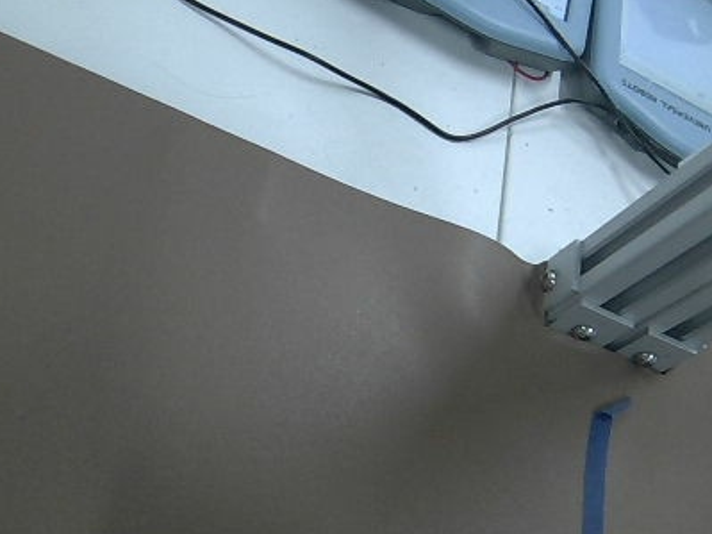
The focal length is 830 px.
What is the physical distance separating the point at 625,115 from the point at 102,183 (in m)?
0.417

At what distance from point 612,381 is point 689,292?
0.056m

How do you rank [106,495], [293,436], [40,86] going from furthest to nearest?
[40,86], [293,436], [106,495]

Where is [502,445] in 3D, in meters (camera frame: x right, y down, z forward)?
(0.055, 0.068, 0.313)

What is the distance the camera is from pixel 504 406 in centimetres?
32.1

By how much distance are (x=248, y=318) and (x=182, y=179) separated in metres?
0.059

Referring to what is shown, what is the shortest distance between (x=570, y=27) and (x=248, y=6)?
0.761 feet

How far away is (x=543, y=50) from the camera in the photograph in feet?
1.908

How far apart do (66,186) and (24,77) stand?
0.151 ft

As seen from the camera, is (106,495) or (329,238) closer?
(106,495)

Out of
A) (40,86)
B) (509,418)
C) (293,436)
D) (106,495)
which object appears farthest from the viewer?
(509,418)

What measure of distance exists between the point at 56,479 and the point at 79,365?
1.44 inches

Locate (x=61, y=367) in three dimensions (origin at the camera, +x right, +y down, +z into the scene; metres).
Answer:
(-0.091, 0.031, 0.255)

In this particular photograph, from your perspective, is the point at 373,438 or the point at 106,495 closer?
the point at 106,495

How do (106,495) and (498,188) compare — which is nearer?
(106,495)

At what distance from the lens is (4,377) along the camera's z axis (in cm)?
24.6

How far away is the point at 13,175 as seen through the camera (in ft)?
0.913

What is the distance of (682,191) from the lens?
0.295 meters

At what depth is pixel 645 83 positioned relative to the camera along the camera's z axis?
2.002 ft

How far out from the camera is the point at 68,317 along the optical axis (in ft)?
0.865

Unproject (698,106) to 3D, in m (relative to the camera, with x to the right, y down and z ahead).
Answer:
(0.256, -0.120, 0.629)

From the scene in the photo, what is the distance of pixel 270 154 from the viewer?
329 mm

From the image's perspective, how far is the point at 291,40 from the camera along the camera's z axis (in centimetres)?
51.9
